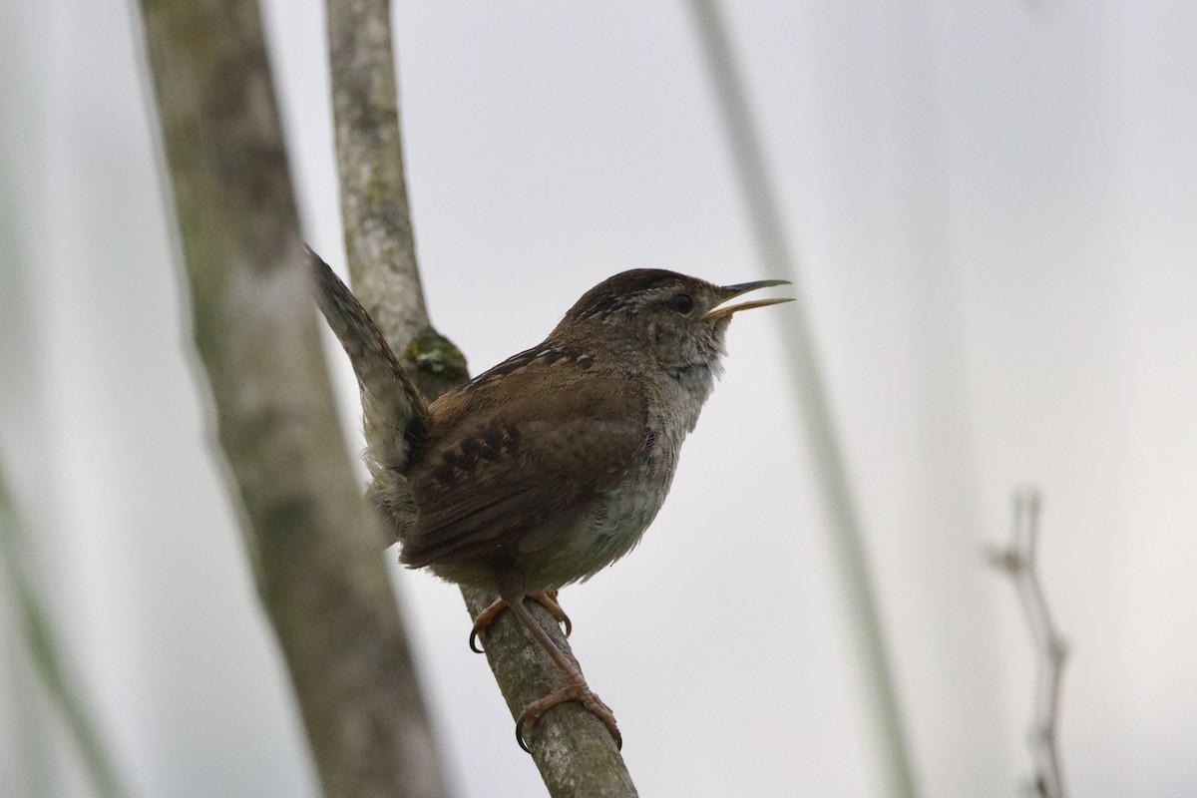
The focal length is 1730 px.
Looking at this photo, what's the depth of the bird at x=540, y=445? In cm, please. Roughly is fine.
35

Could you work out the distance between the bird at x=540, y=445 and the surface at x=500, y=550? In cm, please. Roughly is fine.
2

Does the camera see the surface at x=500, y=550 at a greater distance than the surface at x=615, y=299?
no

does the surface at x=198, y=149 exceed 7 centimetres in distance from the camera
yes

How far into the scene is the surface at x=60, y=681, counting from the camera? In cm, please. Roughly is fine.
20

